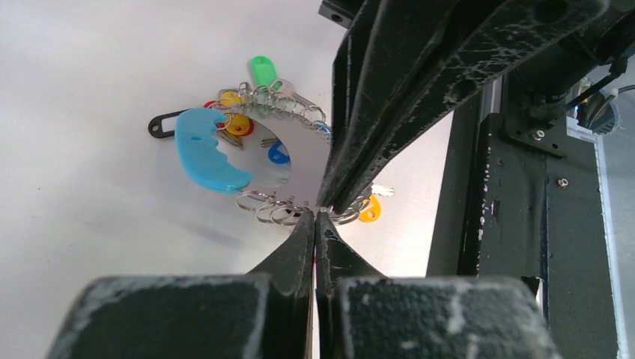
The camera sees point <535, 112> at a depth of 0.336 meters.
From where the picture was taken, point <207, 100> is about 0.302 meters away.
From where the picture was taken, point <382, 86> is about 0.116 meters away.
The straight-line distance between point <207, 100> and point <152, 92> is 0.050 meters.
